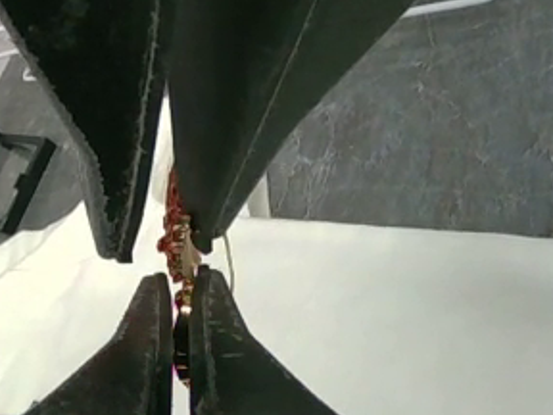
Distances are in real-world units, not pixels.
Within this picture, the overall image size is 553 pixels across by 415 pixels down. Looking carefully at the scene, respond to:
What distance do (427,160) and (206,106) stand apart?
0.662 ft

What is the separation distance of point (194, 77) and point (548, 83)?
0.204m

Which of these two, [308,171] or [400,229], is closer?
[400,229]

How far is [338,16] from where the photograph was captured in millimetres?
91

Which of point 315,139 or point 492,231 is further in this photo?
point 315,139

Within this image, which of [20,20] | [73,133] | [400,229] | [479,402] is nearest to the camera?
[20,20]

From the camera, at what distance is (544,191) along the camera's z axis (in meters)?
0.266

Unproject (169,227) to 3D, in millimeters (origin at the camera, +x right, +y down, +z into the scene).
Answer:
(-19, 4, 134)

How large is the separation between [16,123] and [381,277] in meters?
0.365

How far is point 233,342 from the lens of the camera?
107mm

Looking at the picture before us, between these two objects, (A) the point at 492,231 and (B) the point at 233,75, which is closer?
(B) the point at 233,75

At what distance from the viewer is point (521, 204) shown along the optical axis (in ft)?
0.882

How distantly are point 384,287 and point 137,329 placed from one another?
183 millimetres

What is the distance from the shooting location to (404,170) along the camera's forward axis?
1.007ft

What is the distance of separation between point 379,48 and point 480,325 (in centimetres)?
14.4

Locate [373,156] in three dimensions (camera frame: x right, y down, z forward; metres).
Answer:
(0.040, -0.021, 0.320)

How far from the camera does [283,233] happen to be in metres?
0.323

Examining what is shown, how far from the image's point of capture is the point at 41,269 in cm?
40.5

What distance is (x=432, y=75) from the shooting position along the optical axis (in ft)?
1.046

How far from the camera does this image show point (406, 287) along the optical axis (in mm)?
279

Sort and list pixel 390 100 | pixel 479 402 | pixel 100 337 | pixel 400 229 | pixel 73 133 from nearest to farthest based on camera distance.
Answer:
pixel 73 133 < pixel 479 402 < pixel 400 229 < pixel 390 100 < pixel 100 337

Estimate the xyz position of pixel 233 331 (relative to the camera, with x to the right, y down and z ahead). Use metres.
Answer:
(-0.007, 0.018, 0.112)

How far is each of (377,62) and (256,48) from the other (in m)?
0.253
